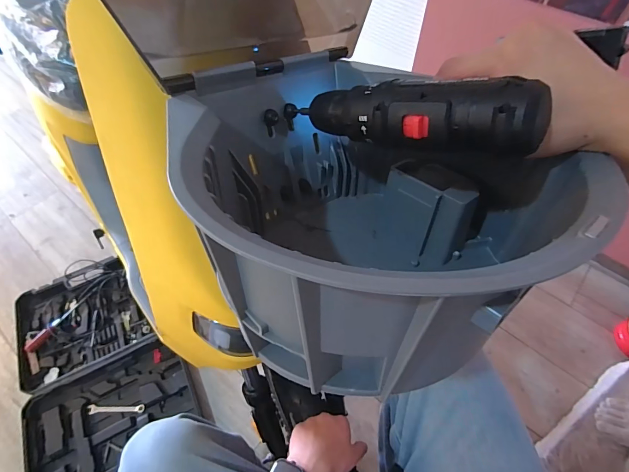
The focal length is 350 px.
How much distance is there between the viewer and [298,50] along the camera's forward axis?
41.9 centimetres

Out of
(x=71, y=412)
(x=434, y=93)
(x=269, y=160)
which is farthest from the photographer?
(x=71, y=412)

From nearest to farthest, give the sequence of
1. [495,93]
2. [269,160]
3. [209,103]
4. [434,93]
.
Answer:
[495,93]
[434,93]
[209,103]
[269,160]

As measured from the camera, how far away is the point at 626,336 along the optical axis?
3.327ft

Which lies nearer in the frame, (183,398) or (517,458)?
(517,458)

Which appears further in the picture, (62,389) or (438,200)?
(62,389)

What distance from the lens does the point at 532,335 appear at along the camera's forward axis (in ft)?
3.506

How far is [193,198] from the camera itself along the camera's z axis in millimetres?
178

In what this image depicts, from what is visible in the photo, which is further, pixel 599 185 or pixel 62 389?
pixel 62 389

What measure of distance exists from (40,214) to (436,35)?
146.8cm

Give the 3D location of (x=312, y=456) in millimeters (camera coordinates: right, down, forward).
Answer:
(-3, 279, 445)

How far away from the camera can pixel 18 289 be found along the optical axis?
1140mm

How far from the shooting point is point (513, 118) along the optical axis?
0.675 feet

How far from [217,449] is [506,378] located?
0.869 m

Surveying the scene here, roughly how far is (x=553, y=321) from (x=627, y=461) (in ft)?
1.254

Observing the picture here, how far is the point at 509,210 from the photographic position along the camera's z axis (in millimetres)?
333

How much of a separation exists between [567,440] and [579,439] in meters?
0.030

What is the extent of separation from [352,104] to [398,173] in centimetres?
8.9

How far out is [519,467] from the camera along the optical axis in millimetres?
456

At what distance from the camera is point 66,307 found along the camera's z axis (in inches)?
42.40

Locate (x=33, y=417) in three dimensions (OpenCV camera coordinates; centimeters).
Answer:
(-72.3, 46.7, 90.6)

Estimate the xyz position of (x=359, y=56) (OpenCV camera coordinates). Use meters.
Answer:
(0.156, -0.622, 1.221)

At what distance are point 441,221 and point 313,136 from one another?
0.527 feet
